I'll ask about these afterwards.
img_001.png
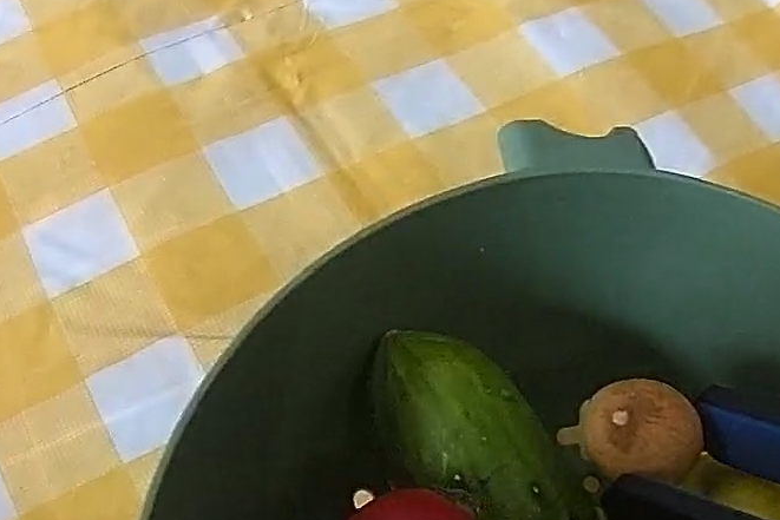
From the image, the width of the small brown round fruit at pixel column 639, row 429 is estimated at 1 in.
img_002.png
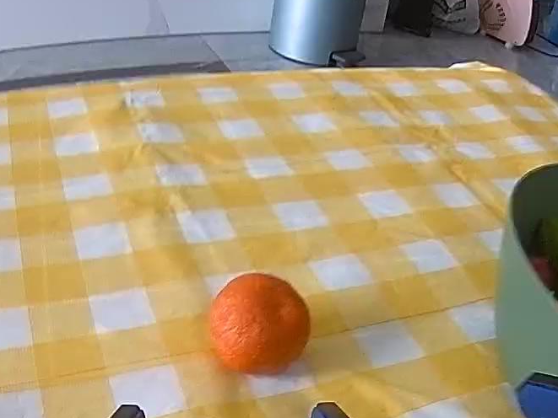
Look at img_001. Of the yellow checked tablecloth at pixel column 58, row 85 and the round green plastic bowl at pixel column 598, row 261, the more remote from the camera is the yellow checked tablecloth.
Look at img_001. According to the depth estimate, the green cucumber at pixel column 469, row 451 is 7 in from the camera.
